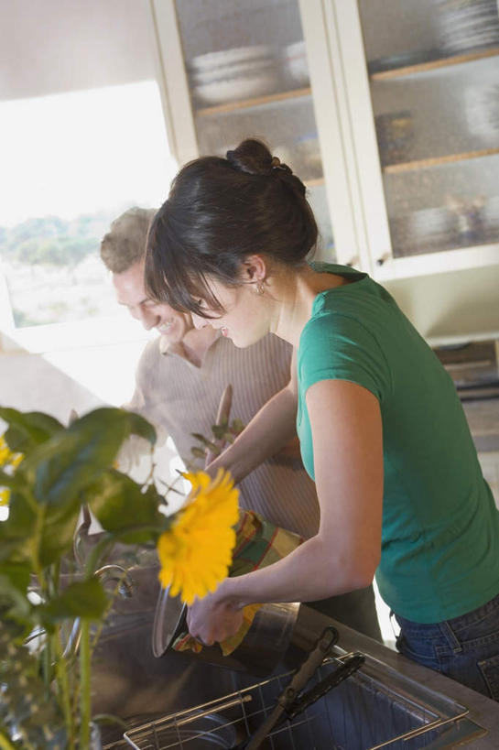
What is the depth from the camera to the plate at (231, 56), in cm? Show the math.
Edge pixels: (191, 63), (272, 53)
Physical size across the line of sight ≈ 25.7 cm
Size in the image = √((272 - 191)² + (63 - 53)²) = 82 px
Focal length ≈ 850 px
Distance from the camera = focal length · physical size / size in the image = 850 · 25.7 / 82 = 266.4 cm
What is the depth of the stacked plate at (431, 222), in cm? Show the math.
Edge pixels: (409, 227), (451, 218)
Physical size across the line of sight ≈ 13.3 cm
Size in the image = √((451 - 409)² + (227 - 218)²) = 43 px
Distance from the camera = focal length · physical size / size in the image = 850 · 13.3 / 43 = 262.9 cm
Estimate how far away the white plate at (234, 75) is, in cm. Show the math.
Edge pixels: (190, 73), (278, 73)
Physical size across the line of sight ≈ 28.0 cm
Size in the image = 278 - 190 = 88 px
Distance from the camera = focal length · physical size / size in the image = 850 · 28.0 / 88 = 270.5 cm
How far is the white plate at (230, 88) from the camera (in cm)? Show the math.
Edge pixels: (195, 95), (276, 84)
Physical size across the line of sight ≈ 26.0 cm
Size in the image = √((276 - 195)² + (95 - 84)²) = 82 px
Distance from the camera = focal length · physical size / size in the image = 850 · 26.0 / 82 = 269.5 cm
